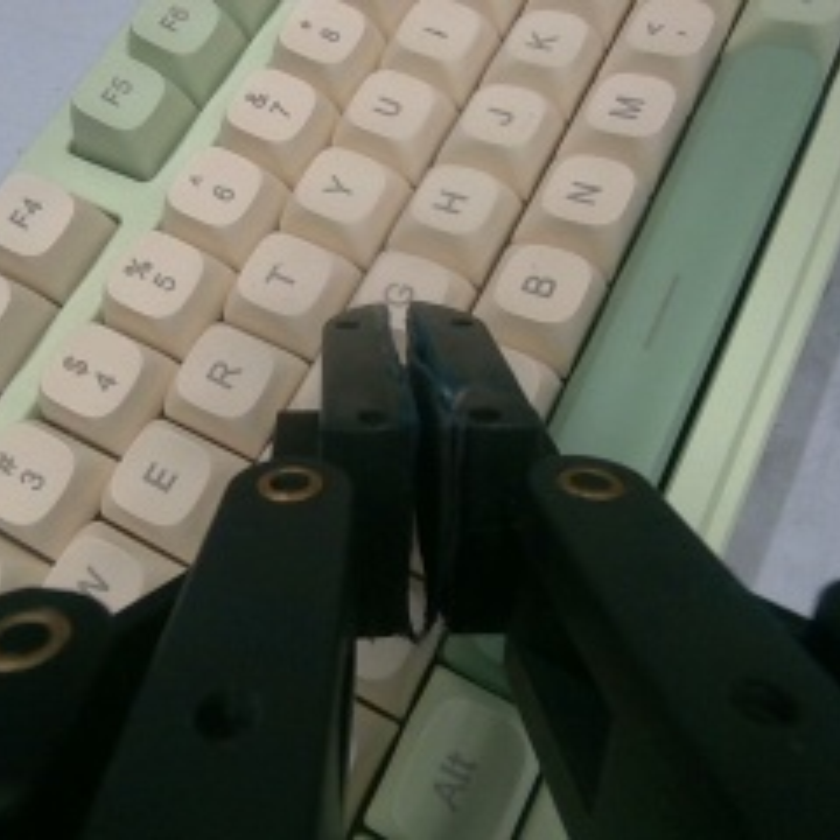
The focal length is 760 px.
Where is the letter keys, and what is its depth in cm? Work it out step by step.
Pixel: (292, 292)
Opposite edges: (270, 337), (313, 246)
Size in pixels = √((313 − 270)² + (337 − 246)²) = 101 px
Real size ≈ 1.7 cm
Distance from the camera = focal length × real size ÷ size in pixels = 760 × 1.7 ÷ 101 = 12.8 cm
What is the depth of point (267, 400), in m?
0.118
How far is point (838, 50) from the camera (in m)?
0.134
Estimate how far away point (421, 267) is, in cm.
12.1
